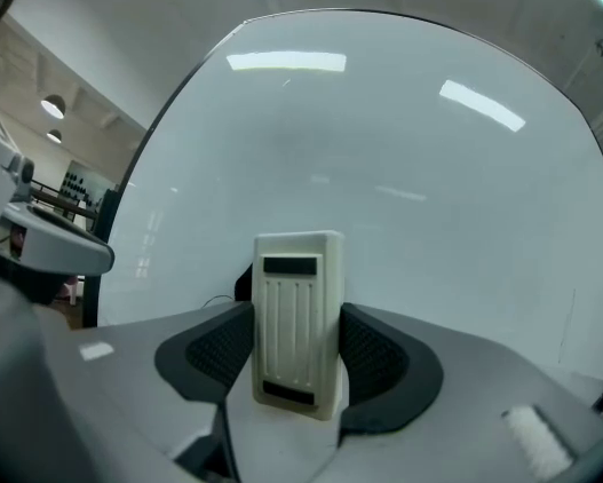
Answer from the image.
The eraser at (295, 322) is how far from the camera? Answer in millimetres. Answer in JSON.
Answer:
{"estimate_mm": 88}
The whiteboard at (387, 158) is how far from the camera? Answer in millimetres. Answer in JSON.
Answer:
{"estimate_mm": 128}
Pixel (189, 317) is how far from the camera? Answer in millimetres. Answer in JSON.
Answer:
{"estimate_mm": 65}
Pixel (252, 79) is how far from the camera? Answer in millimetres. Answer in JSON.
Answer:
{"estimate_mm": 172}
